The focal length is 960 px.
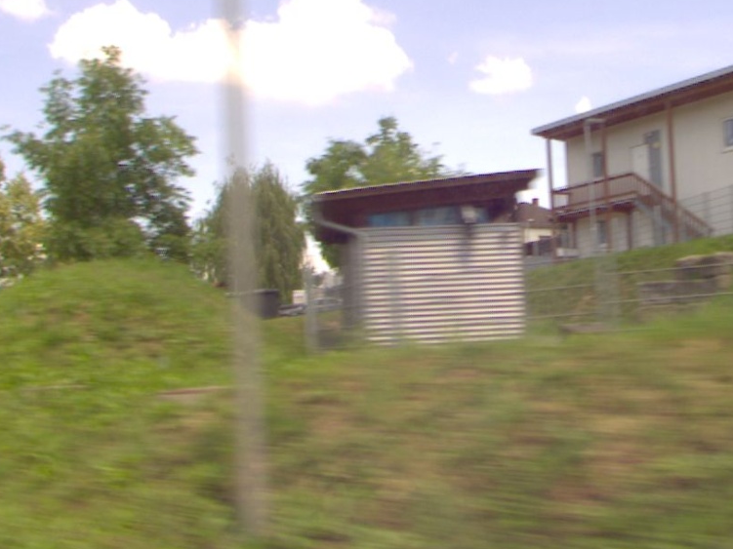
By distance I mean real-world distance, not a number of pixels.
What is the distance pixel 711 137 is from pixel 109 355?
3183 centimetres

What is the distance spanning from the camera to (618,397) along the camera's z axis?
163 inches

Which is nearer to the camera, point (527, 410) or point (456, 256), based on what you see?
point (527, 410)

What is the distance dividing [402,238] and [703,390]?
364 inches

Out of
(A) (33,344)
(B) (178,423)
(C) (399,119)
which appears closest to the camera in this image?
(B) (178,423)

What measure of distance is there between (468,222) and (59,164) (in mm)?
14834

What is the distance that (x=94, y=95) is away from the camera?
26.1 meters

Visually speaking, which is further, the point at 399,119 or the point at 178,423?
the point at 399,119

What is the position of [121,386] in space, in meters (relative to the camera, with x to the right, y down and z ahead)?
(-1.79, 0.80, 7.27)

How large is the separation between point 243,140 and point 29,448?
3.15 m

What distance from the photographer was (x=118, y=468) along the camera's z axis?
5.82 metres

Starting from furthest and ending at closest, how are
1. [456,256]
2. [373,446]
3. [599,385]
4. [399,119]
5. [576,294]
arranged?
[399,119]
[576,294]
[456,256]
[373,446]
[599,385]

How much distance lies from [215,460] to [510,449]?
197 centimetres

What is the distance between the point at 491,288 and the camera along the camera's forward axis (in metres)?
13.0

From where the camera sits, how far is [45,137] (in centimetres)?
2475

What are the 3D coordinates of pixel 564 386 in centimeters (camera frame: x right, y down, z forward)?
(93, 50, 441)

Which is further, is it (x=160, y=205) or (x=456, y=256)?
(x=160, y=205)

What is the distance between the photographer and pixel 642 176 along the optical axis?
3898 centimetres

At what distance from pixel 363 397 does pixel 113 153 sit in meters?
20.5

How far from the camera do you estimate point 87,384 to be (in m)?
7.26

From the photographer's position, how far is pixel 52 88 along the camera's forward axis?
25617mm

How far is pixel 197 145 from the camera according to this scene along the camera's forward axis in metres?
27.4

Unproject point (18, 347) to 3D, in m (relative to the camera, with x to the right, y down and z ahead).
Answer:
(-3.00, 0.62, 8.64)
